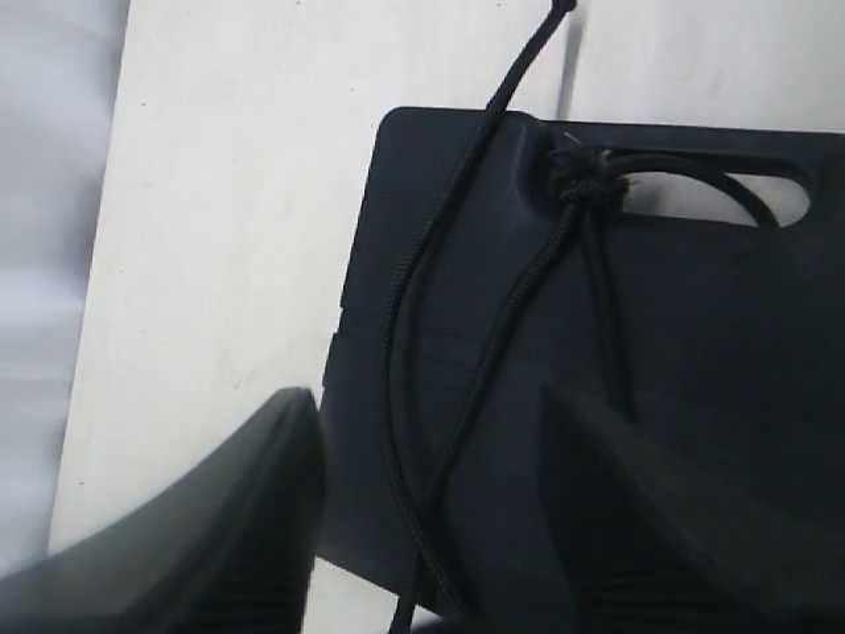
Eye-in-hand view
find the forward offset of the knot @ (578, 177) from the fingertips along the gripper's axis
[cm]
roughly 14.7 cm
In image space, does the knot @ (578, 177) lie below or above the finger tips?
above
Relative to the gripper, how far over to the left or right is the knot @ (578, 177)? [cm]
right by 5.9 cm
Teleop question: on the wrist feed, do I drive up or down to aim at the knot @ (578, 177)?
up
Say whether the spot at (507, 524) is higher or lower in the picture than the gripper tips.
lower
